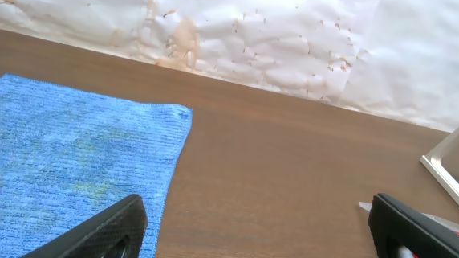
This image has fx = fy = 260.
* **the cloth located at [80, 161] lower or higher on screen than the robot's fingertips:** Higher.
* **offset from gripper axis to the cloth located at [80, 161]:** 21 centimetres to the left / 11 centimetres down.
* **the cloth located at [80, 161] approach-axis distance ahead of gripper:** 16 centimetres.
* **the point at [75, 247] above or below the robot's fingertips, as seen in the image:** Below.
